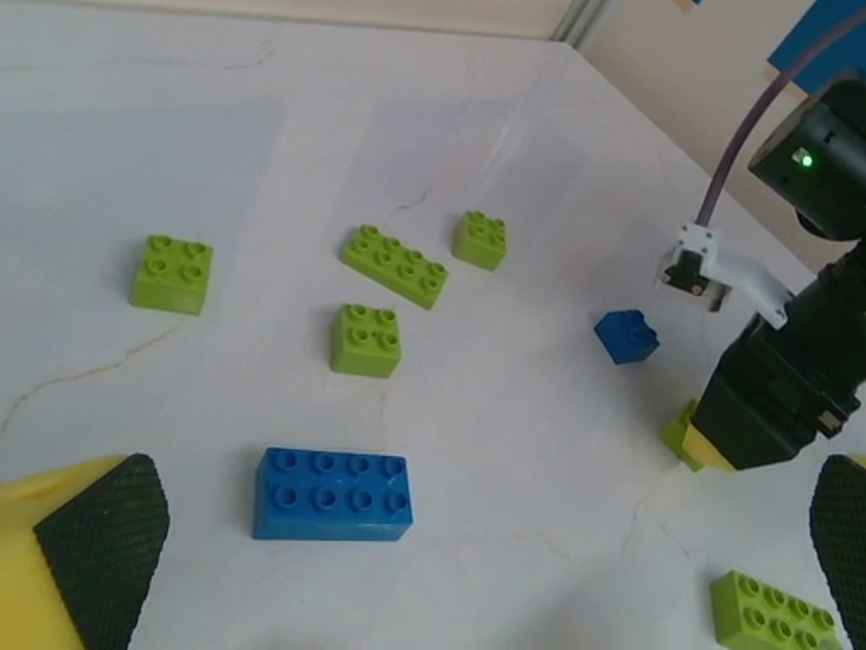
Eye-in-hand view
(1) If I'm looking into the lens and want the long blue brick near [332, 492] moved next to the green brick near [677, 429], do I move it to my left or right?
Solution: left
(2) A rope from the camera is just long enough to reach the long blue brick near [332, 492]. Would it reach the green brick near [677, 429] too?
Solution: no
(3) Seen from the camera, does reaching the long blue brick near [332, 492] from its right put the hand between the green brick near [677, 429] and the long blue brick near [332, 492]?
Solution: yes
